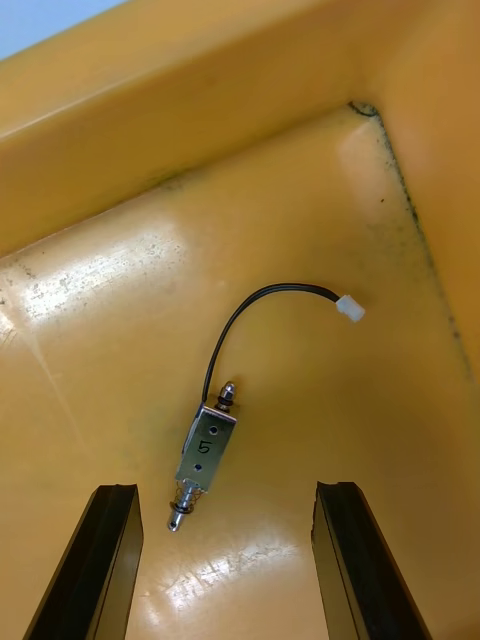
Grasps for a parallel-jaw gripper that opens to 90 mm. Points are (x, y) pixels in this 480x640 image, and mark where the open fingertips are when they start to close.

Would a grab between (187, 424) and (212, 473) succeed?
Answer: No

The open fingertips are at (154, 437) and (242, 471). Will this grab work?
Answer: Yes

